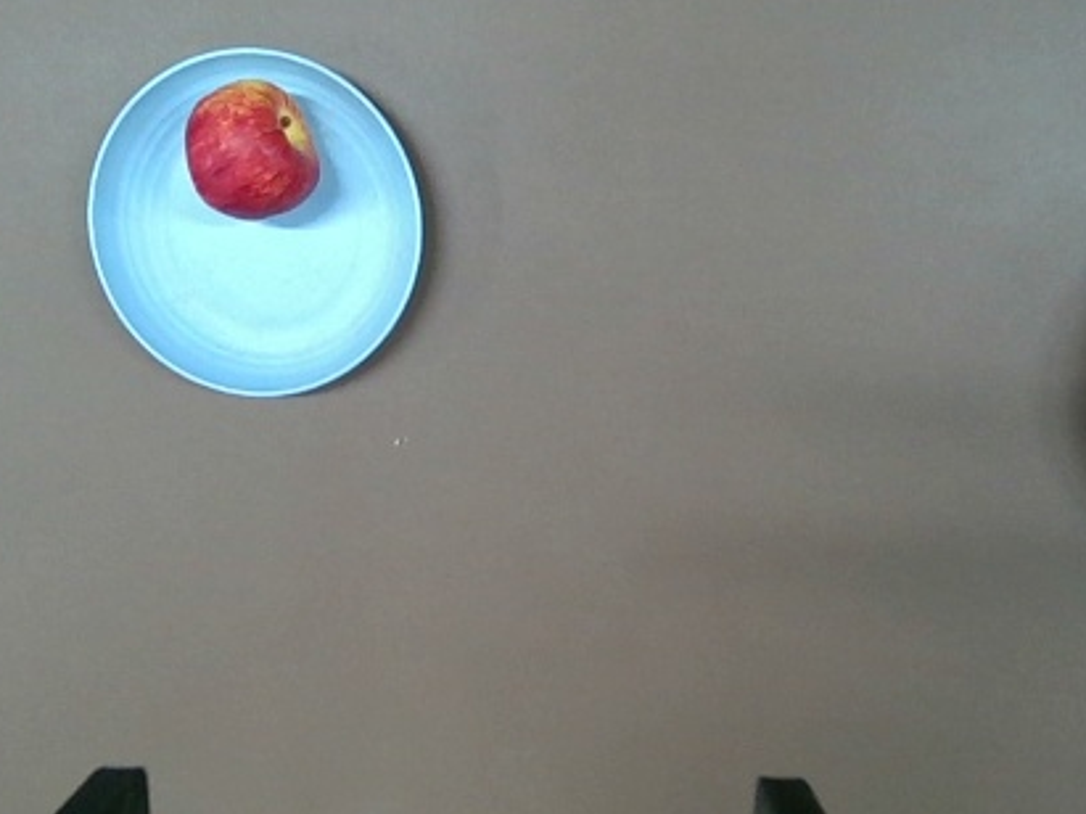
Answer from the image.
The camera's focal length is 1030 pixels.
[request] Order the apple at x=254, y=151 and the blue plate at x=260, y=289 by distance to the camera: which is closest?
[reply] apple
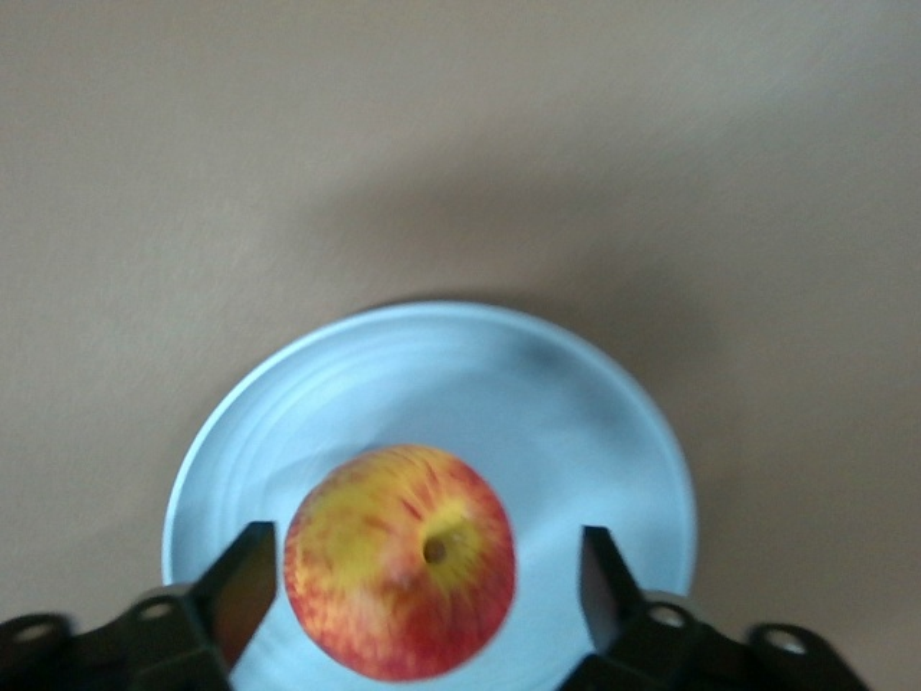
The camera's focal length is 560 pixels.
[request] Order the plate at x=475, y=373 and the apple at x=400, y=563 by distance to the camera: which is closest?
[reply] apple
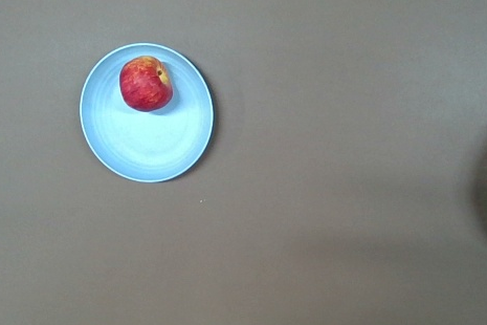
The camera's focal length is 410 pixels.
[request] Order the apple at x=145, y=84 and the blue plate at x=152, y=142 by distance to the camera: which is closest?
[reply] apple
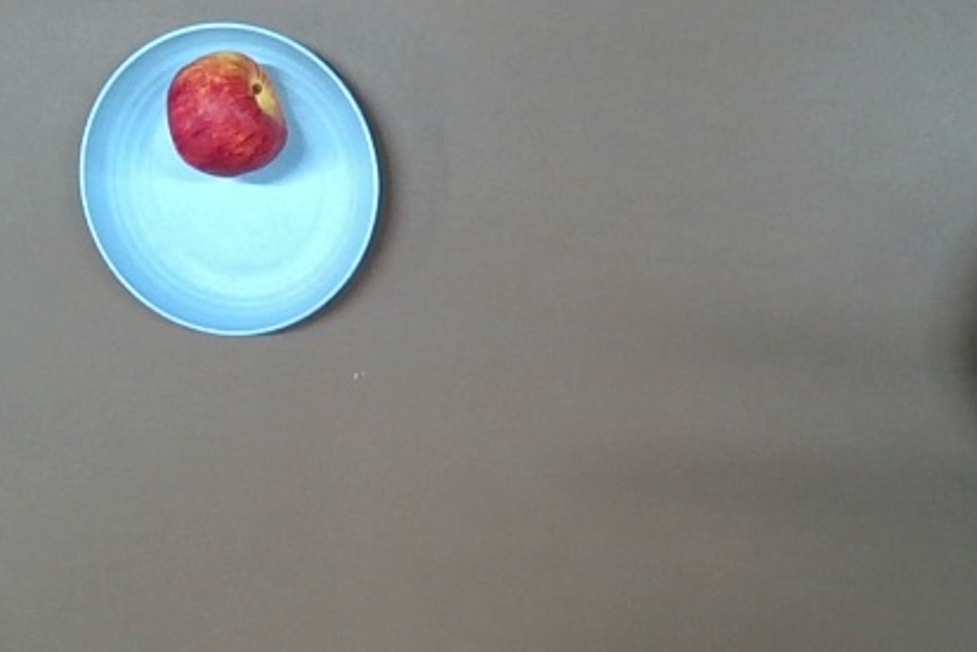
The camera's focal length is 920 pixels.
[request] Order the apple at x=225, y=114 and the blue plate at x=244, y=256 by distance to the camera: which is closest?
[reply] apple
